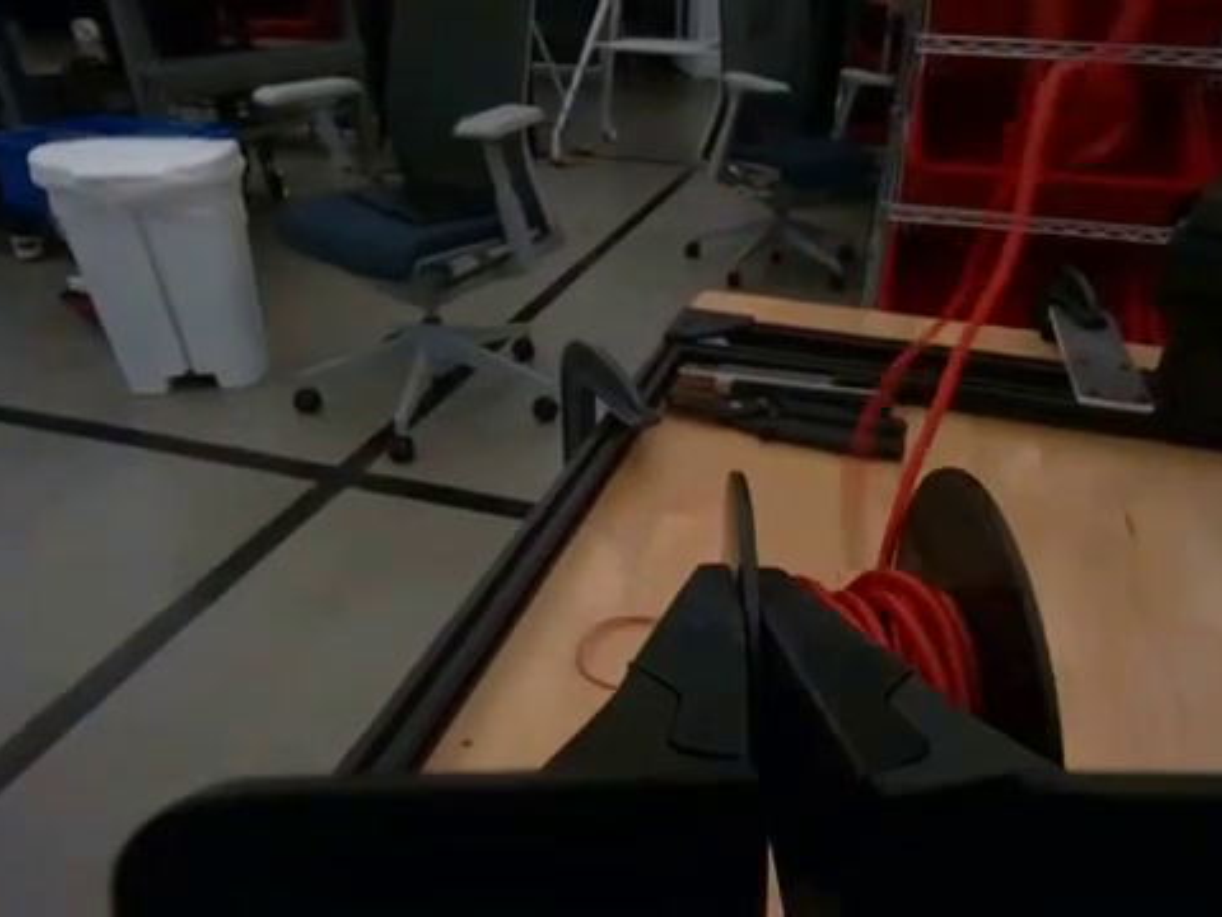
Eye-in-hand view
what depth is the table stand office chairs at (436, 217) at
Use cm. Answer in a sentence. Relative to the camera, the table stand office chairs at (436, 217) sits at a depth of 190.5 centimeters.
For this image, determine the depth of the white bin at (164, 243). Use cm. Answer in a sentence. From the lens, the white bin at (164, 243) is about 200.5 centimeters away.
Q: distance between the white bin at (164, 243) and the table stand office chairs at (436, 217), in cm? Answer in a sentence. The distance separating the white bin at (164, 243) and the table stand office chairs at (436, 217) is roughly 71.2 centimeters.
